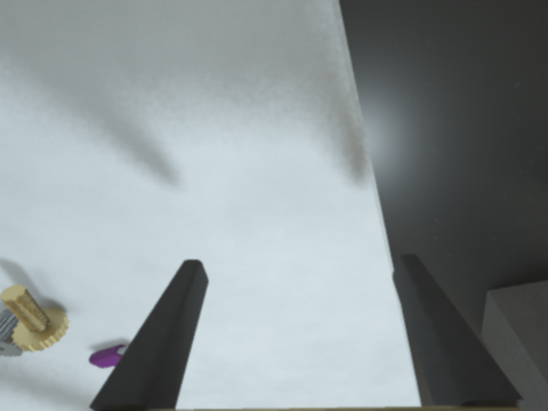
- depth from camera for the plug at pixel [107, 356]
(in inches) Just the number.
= 8.0
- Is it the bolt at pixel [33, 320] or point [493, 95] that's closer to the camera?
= bolt at pixel [33, 320]
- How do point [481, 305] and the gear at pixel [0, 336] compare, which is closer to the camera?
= gear at pixel [0, 336]
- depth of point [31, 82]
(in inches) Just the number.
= 3.5
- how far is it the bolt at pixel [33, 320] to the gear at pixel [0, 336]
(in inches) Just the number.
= 1.3
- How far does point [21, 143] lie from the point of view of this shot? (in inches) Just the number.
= 4.1
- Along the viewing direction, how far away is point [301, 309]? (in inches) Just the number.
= 6.5
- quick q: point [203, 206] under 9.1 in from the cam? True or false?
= True
